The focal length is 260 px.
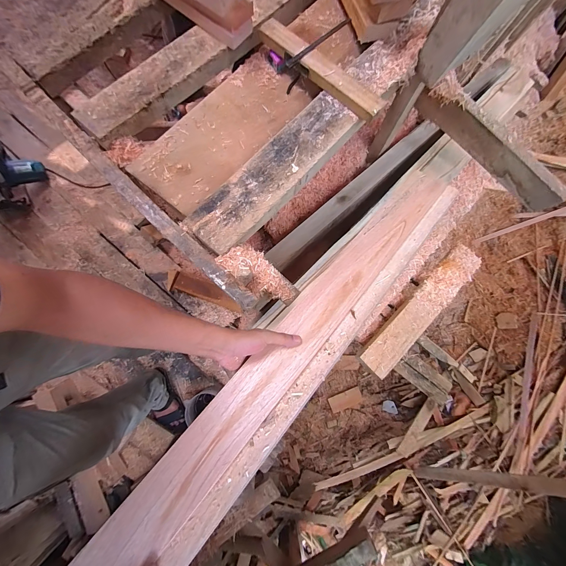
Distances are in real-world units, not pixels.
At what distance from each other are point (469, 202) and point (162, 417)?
61.42 inches

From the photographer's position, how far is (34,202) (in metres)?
1.21

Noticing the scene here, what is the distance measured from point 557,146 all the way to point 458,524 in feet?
8.84

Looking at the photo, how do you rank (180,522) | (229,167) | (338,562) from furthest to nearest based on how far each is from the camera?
1. (338,562)
2. (229,167)
3. (180,522)

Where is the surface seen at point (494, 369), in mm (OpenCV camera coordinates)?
(1256, 516, 1564)

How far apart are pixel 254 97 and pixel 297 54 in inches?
5.43

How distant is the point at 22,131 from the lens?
1.28 meters

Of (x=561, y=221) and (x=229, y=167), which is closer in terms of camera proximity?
(x=229, y=167)

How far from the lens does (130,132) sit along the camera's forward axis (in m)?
0.63

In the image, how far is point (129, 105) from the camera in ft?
2.01

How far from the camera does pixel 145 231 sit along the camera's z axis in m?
1.19

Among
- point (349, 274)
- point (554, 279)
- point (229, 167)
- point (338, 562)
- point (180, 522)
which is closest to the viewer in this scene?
point (180, 522)

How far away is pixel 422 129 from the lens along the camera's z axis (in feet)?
3.27

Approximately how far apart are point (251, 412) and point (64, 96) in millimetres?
883

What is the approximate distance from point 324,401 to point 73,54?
1845mm

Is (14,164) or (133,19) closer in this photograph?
(133,19)

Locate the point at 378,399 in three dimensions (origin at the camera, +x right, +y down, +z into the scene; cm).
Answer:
(59.5, 73.0, 164.7)

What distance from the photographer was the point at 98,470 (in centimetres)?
90.4

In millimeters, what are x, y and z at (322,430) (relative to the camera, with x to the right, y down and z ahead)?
(252, 940, 1681)

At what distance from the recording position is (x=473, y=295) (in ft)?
5.61

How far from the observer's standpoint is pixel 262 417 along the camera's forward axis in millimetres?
392

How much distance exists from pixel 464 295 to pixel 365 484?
138.1cm

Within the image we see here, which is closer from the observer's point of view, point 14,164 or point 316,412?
point 14,164
